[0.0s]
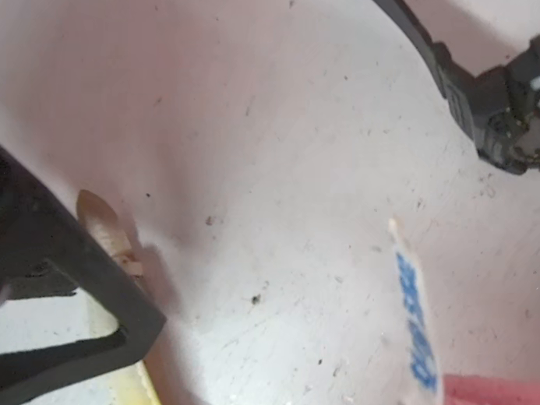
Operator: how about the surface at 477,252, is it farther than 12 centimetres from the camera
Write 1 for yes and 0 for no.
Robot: 1
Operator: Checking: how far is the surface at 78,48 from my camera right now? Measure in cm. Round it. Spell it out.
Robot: twenty-three centimetres
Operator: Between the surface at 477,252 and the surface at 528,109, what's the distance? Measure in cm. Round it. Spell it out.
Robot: five centimetres
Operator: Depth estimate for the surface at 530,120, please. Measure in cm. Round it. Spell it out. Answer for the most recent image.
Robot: thirteen centimetres
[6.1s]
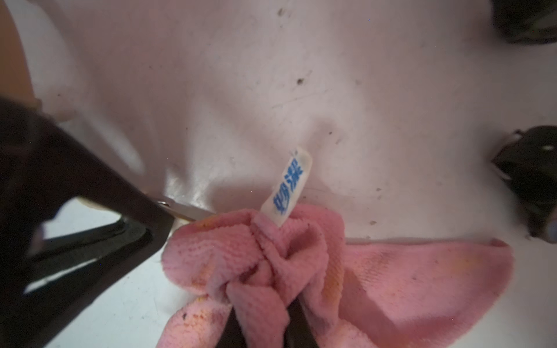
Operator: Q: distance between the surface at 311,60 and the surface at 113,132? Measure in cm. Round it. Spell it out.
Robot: eleven centimetres
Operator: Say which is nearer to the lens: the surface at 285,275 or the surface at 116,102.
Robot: the surface at 285,275
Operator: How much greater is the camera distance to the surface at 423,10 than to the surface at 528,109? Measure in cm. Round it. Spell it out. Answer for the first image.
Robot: six centimetres
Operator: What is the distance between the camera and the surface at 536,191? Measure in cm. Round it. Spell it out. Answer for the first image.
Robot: sixteen centimetres
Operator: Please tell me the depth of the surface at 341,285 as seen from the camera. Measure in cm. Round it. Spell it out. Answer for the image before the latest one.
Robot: eighteen centimetres
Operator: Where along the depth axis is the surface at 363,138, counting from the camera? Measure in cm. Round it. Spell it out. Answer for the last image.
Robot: eleven centimetres
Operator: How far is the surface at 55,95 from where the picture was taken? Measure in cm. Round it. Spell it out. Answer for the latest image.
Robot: ten centimetres
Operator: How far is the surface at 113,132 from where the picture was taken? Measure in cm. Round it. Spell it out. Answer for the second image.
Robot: ten centimetres
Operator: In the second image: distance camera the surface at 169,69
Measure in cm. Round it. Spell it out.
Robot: nine centimetres
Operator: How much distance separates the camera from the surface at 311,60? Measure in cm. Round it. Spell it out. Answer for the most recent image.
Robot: ten centimetres
